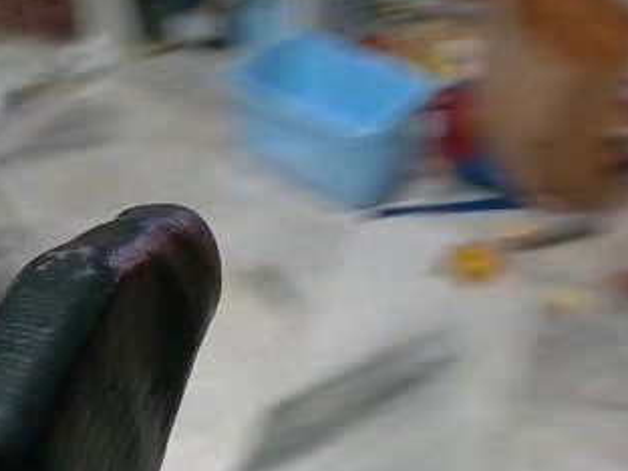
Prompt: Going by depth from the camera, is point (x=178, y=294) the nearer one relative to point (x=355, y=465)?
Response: Yes

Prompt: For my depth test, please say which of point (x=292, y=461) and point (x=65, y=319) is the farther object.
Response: Point (x=292, y=461)

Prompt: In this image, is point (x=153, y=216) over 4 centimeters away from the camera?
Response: Yes

